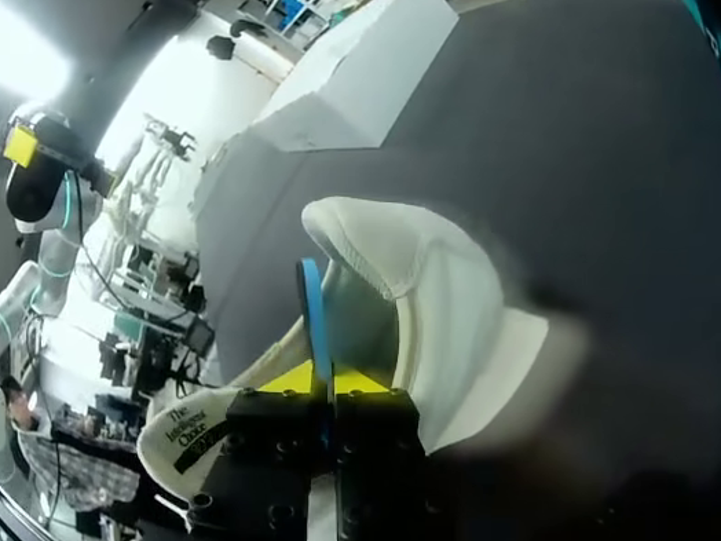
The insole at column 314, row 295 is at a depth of 0.11 m.
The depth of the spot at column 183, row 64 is 2.89 m.
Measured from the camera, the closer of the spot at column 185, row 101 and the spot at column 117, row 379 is the spot at column 117, row 379.
